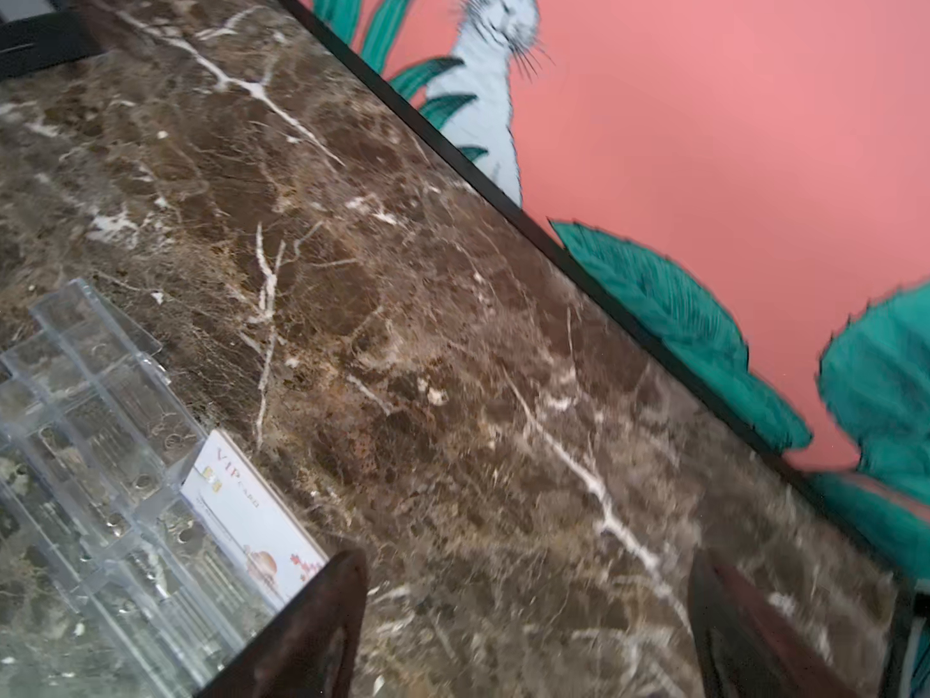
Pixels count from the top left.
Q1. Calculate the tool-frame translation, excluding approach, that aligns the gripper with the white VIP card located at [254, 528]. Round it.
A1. Left: 13 centimetres, then down: 8 centimetres.

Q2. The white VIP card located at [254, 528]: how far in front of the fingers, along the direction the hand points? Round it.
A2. 8 centimetres.

